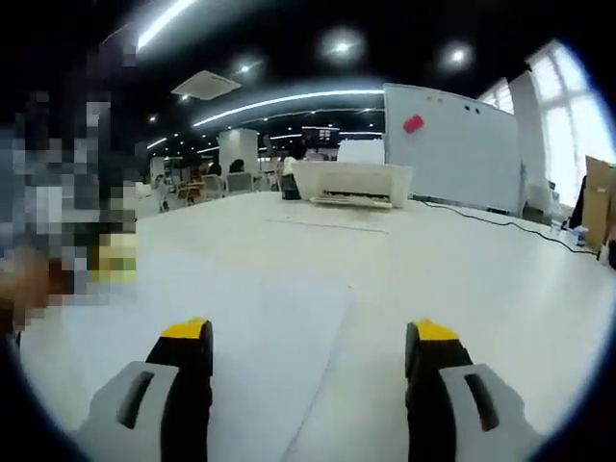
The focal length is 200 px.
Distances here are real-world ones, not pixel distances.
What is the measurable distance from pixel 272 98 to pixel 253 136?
6.367 ft

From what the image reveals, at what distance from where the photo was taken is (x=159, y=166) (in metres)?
4.00

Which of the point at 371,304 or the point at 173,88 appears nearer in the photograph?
the point at 371,304

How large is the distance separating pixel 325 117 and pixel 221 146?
2917 millimetres

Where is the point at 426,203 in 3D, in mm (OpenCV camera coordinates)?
(519, -133, 780)

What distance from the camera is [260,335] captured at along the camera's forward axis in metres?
0.13

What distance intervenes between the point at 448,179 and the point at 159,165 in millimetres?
5799

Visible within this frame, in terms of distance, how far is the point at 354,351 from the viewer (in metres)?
0.12

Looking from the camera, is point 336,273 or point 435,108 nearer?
point 336,273

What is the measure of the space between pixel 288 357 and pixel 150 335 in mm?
115

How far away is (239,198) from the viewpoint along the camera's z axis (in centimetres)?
87.6

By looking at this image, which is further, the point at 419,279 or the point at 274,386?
the point at 419,279

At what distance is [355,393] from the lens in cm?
8.6

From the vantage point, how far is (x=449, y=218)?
514mm

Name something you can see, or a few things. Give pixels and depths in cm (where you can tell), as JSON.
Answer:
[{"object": "paper", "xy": [241, 308], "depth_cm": 16.3}, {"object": "black cable", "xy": [506, 221]}, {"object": "white printer", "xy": [351, 183], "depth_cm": 68.2}, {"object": "whiteboard", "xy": [448, 144], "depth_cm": 76.3}]

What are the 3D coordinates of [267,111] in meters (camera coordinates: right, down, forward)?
(-1.055, -3.079, 4.351)

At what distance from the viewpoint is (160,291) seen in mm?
172

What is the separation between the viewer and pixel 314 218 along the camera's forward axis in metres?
0.48
